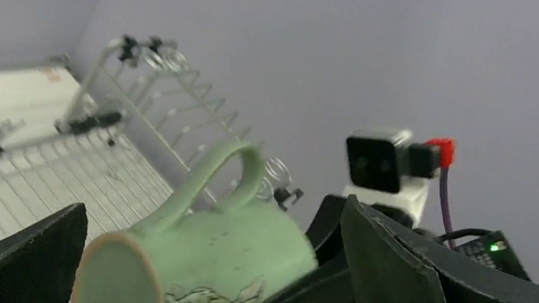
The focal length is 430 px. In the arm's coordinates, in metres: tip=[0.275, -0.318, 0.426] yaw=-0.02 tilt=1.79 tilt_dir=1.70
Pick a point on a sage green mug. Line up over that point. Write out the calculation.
Sage green mug: pixel (168, 289)
Spot straight below the gripper: below the image
Error right in the image ~ 0.012 m
Error up in the image ~ 0.020 m
Image right, in the arm's axes = (cos(yaw), sin(yaw)) = (cos(-0.02), sin(-0.02)) = (1.000, -0.020)
Image up, in the arm's axes = (-sin(yaw), cos(yaw)) = (0.020, 1.000)
Move = error right * image right + error up * image up = 0.012 * (1.000, -0.020) + 0.020 * (0.020, 1.000) = (0.012, 0.020) m
Goal = tip + move = (0.275, -0.318) + (0.012, 0.020) = (0.287, -0.298) m
Distance to move = sqrt(0.012**2 + 0.020**2) = 0.023 m
Lined up before moving (within 0.02 m)? 0.023 >= 0.02, so no
